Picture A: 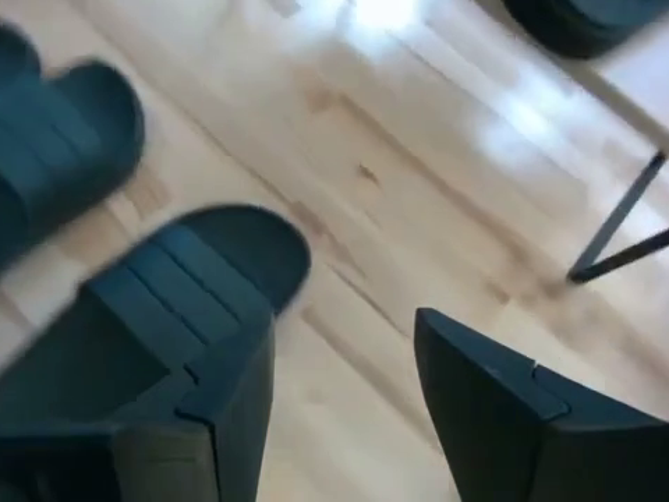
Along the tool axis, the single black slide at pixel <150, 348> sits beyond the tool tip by 129 mm.
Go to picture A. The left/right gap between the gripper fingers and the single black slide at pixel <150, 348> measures 105 mm to the left.
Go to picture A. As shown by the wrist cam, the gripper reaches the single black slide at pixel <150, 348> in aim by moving down.
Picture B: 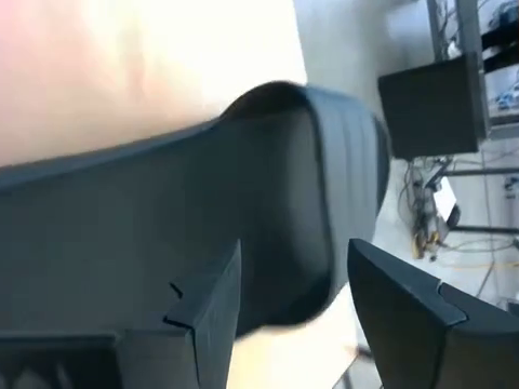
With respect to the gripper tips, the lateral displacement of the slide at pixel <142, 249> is 116 mm to the left.
